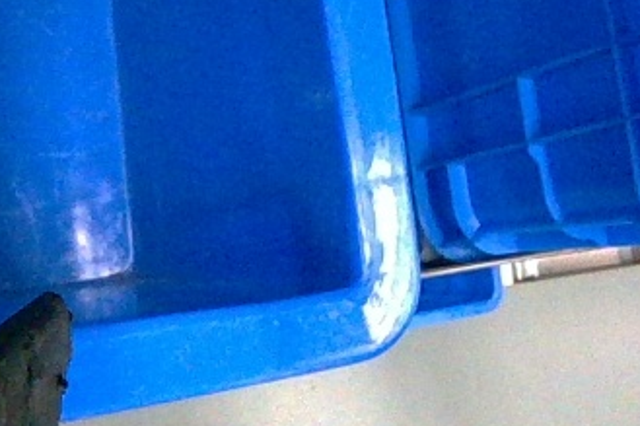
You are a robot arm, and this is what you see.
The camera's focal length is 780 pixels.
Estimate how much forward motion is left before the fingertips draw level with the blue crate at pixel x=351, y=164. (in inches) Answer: ~3.0 inches
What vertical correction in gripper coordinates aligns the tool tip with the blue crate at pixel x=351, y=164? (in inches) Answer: 0.9 inches down
